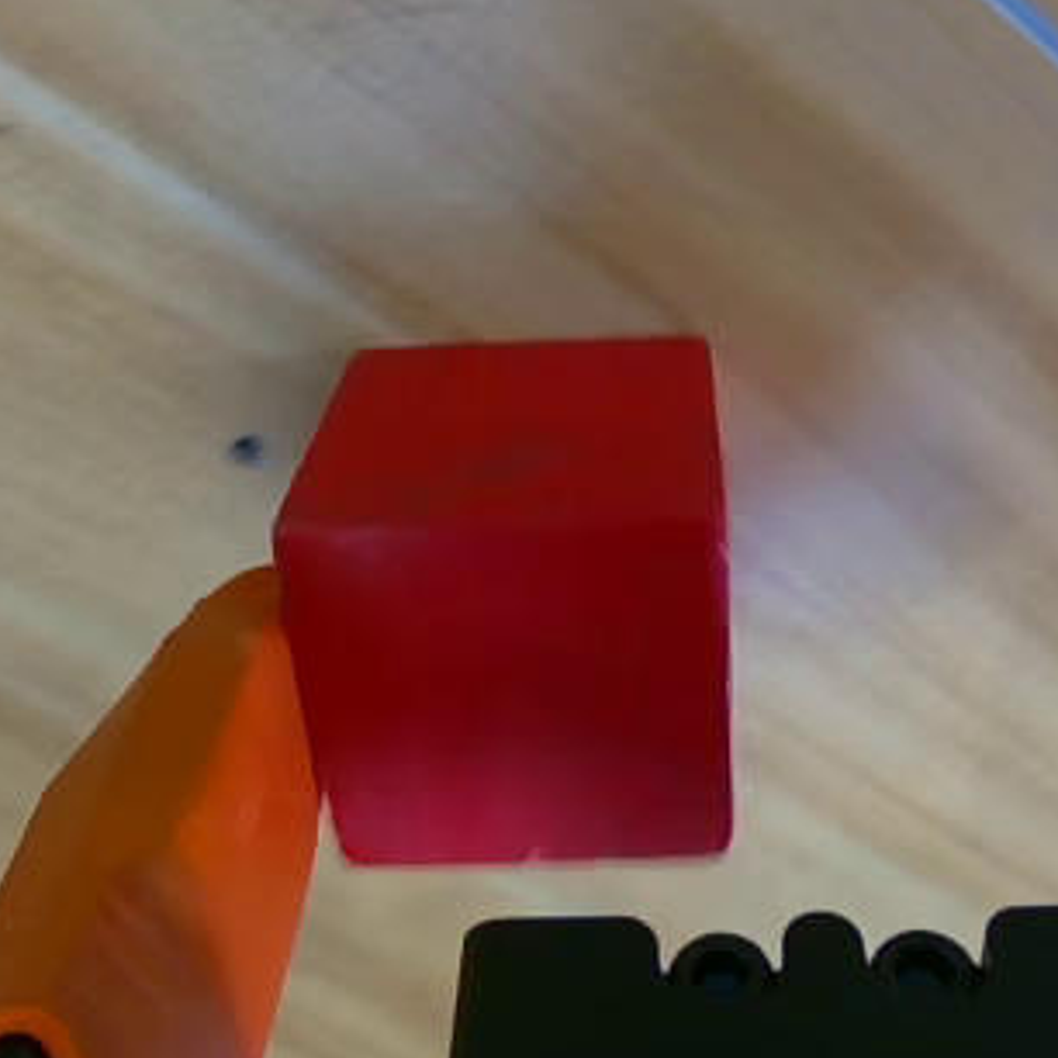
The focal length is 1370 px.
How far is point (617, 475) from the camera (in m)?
0.12
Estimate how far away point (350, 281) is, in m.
0.15
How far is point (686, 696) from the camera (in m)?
0.12
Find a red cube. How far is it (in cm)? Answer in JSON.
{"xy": [499, 534], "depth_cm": 11.7}
